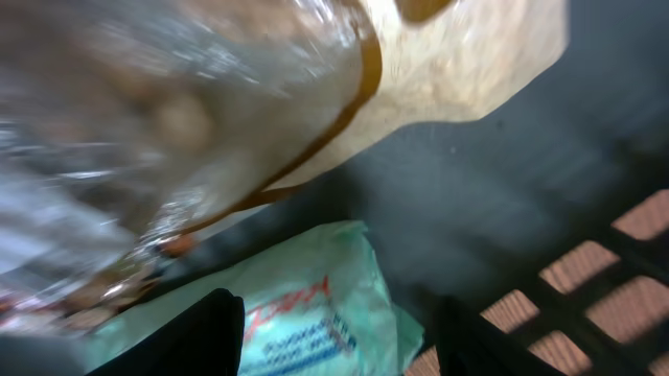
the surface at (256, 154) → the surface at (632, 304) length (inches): 5.5
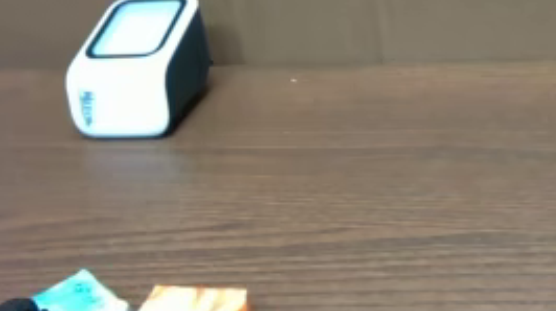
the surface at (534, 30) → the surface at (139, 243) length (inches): 14.7
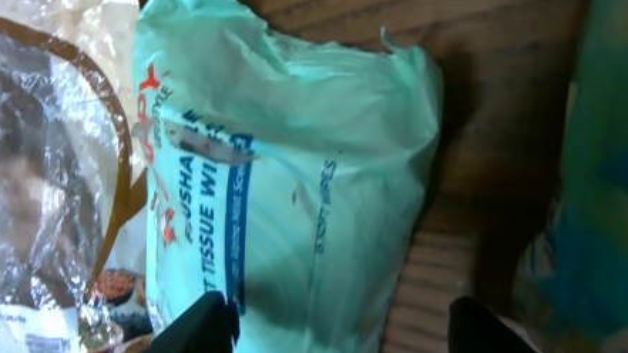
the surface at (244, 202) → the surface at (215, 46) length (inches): 1.4
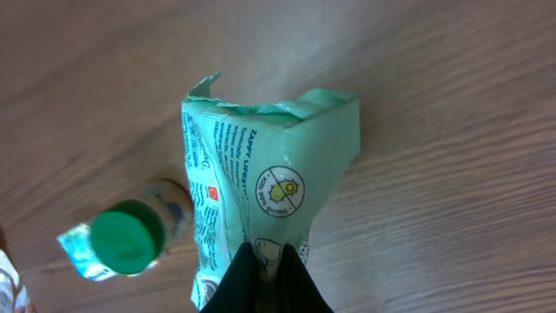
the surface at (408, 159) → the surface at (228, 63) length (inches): 8.2
